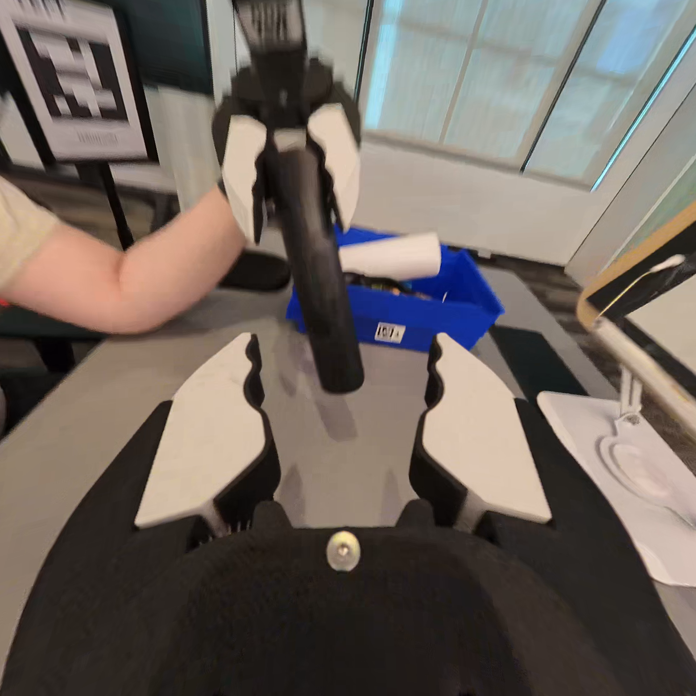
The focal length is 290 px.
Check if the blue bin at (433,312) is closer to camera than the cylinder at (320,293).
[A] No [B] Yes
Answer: A
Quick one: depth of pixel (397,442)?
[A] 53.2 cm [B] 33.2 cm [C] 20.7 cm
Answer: B
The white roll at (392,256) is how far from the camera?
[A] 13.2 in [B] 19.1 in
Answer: B
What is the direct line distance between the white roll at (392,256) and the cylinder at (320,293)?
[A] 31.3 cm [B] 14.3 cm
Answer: A
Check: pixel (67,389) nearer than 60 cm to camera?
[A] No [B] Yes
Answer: B
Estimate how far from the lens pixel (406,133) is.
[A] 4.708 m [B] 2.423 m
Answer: B
